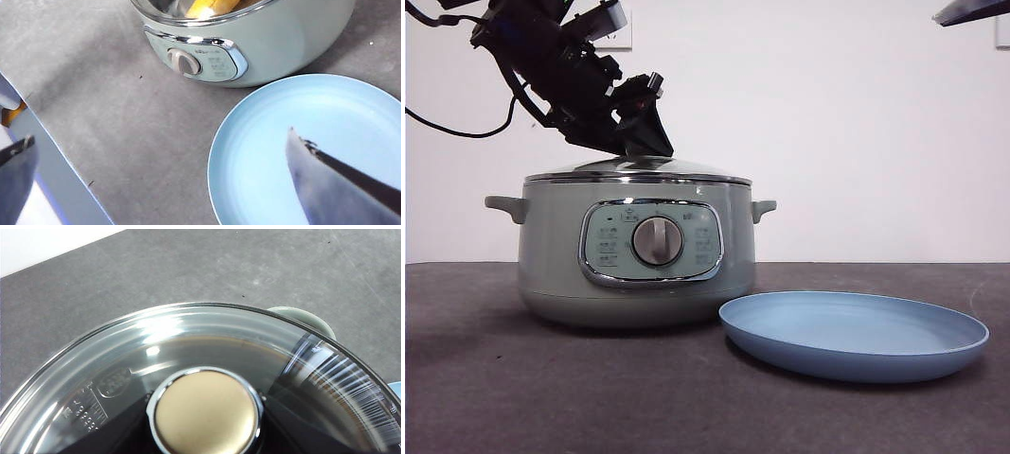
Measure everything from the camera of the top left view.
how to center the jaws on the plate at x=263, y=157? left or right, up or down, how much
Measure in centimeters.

I'd say 10.2cm right and 14.3cm down.

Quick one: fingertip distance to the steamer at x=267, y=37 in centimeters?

Around 23.8cm, I'd say.

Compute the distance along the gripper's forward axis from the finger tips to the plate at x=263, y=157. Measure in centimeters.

20.4cm from the fingertips.

